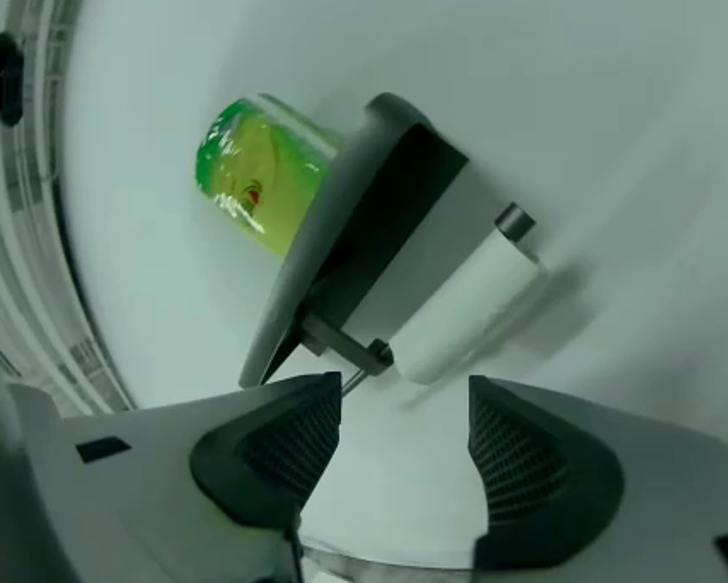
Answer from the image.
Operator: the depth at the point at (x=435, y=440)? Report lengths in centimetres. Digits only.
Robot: 34.5
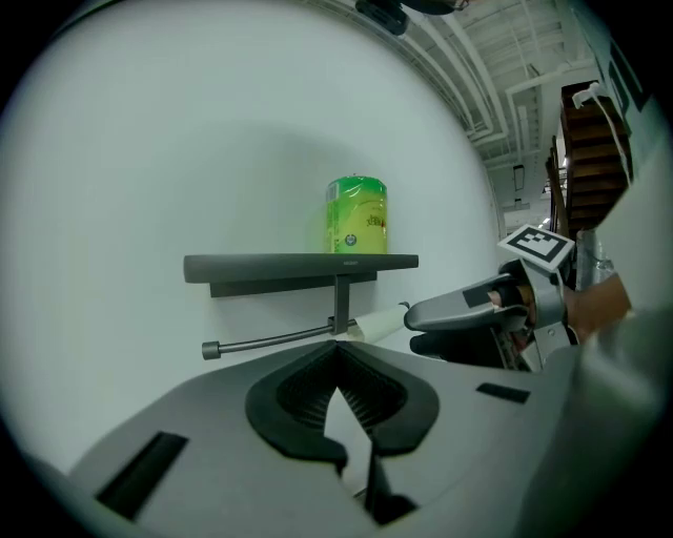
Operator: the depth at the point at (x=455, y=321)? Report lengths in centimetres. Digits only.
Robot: 11.0
